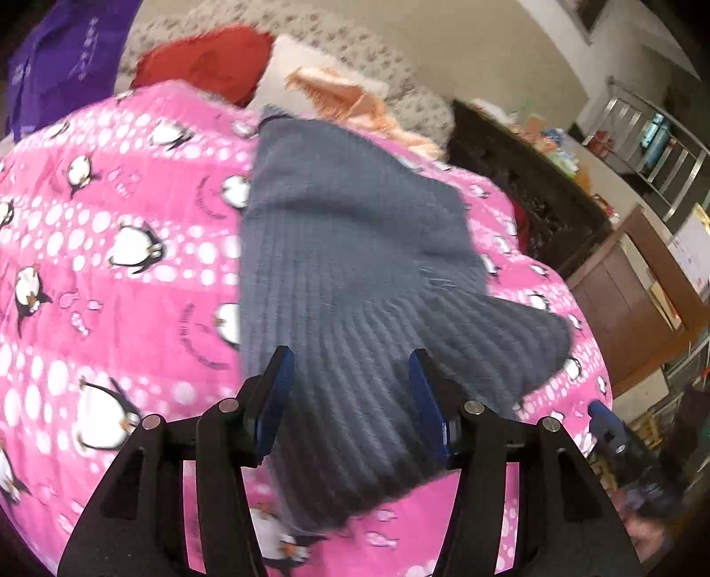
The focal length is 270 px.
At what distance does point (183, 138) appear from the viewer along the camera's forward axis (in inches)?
8.61

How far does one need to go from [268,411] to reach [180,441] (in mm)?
31

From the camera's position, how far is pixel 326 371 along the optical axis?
13.2 cm

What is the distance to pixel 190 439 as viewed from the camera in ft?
0.20

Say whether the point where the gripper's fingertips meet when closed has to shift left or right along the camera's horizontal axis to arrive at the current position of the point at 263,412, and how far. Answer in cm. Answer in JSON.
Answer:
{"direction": "left", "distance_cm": 2.7}

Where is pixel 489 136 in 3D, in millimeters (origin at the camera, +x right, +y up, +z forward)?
(603, 668, 948)

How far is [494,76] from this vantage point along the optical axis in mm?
974

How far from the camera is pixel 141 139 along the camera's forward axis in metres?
0.19

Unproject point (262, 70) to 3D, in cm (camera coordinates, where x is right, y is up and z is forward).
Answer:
(-25.5, 62.0, 56.2)

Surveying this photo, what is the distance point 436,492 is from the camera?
0.506 ft

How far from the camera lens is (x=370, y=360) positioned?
0.437 feet

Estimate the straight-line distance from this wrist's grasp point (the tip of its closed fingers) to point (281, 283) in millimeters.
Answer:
72

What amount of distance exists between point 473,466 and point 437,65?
1442 millimetres

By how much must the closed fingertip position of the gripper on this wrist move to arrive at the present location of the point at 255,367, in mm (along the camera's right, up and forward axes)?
(-53, -9, 11)

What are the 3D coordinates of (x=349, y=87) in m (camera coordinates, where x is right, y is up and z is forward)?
(-0.004, 0.500, 0.546)

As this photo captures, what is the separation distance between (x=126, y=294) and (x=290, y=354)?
0.436 ft

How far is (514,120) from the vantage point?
1204mm

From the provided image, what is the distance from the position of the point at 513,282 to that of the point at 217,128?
0.50m

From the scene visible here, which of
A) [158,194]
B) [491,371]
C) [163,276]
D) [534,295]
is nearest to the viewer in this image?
[491,371]

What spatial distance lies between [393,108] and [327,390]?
3.321 ft

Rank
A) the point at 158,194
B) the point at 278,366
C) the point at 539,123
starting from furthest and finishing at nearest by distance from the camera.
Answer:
the point at 539,123 → the point at 158,194 → the point at 278,366

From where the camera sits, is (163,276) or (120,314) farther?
(163,276)

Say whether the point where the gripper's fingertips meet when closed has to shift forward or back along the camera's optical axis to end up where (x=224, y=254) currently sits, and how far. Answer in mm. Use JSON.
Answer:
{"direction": "forward", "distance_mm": 68}

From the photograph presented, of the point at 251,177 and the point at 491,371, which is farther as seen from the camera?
the point at 251,177

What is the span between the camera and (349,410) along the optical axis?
11.6cm

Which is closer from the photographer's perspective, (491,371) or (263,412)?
(263,412)

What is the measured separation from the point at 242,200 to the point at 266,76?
2.054 feet
